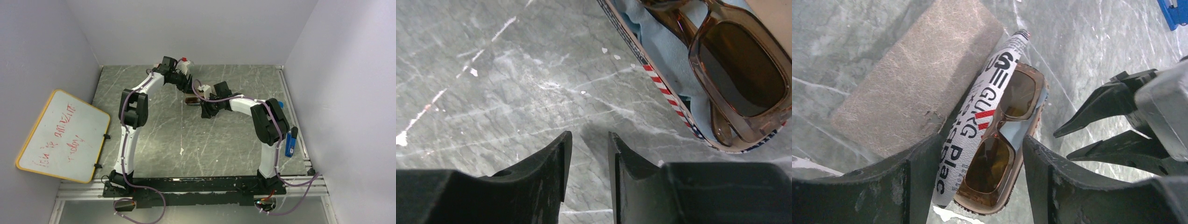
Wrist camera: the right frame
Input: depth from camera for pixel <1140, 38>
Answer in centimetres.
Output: 39.4cm
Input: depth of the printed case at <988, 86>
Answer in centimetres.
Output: 14.7cm
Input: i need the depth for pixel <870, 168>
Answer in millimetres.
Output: 83mm
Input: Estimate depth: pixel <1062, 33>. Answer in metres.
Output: 0.288m
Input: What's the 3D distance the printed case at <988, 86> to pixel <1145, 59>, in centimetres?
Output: 40.5cm
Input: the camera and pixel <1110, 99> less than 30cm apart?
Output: yep
